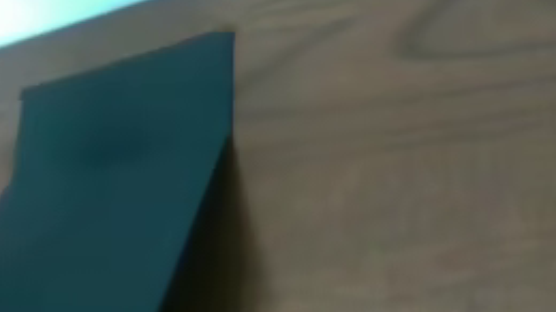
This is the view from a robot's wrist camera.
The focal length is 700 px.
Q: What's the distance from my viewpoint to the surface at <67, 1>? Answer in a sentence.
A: From where the picture was taken, the surface at <67, 1> is about 590 millimetres away.
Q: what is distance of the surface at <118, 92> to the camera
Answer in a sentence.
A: The z-distance from the camera to the surface at <118, 92> is 530 millimetres.
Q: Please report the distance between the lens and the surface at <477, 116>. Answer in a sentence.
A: The surface at <477, 116> appears at a camera distance of 375 millimetres.
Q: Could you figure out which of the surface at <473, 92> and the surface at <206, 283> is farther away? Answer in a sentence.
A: Given the surface at <473, 92> and the surface at <206, 283>, the farther one from the lens is the surface at <206, 283>.
